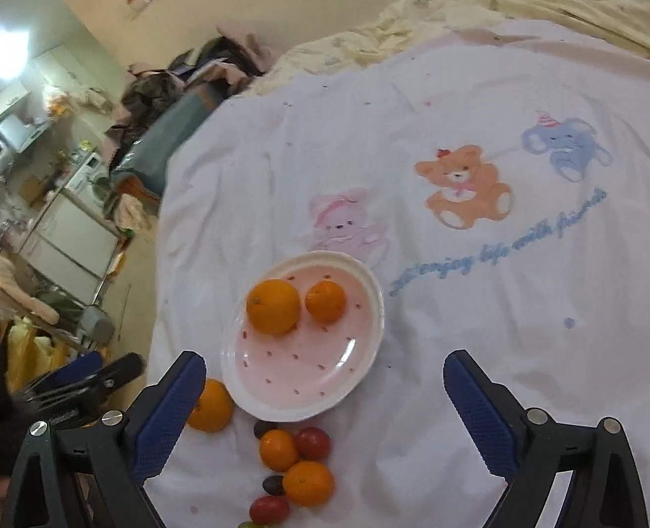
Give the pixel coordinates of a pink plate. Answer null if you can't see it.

x=366, y=345

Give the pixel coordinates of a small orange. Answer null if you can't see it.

x=325, y=301

